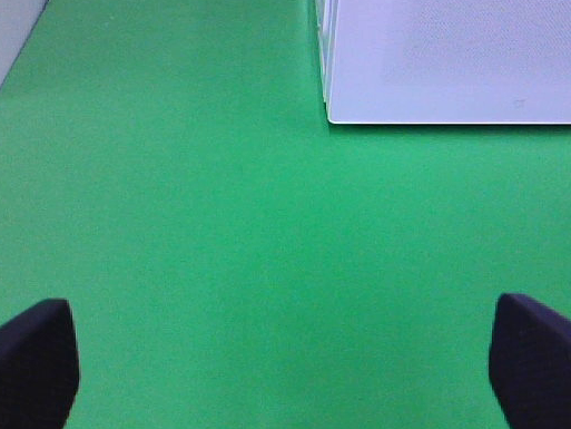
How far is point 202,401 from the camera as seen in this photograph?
36.1cm

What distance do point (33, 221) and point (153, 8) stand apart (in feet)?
1.08

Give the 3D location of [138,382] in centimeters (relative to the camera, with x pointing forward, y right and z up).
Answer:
(37.0, -9.7, -11.1)

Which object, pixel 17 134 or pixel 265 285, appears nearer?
pixel 265 285

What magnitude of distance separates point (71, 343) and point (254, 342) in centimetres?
27.5

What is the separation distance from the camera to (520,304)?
111 mm

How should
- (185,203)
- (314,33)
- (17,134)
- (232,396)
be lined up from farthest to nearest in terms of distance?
(314,33) > (17,134) > (185,203) > (232,396)

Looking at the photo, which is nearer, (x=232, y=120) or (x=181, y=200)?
(x=181, y=200)

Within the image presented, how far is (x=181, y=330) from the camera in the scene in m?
0.39

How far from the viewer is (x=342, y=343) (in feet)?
1.27

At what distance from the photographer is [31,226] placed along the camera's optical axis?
1.478 feet

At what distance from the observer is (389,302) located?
0.41 metres

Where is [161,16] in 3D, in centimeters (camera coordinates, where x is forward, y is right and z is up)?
(64.7, -14.7, 23.6)

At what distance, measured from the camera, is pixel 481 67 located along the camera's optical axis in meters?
0.46

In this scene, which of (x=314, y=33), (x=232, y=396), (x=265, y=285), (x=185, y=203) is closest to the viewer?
(x=232, y=396)

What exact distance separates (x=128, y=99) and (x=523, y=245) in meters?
0.39

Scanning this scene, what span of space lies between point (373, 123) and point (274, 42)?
178mm

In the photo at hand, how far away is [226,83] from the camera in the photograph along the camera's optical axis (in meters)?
0.57

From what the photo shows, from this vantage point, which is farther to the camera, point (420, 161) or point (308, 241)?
point (420, 161)

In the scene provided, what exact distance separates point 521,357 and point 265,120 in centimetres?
44.3

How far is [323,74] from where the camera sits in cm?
52.4

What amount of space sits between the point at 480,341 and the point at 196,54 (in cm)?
41.1

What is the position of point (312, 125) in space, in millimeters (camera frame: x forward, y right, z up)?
(526, 26, 86)
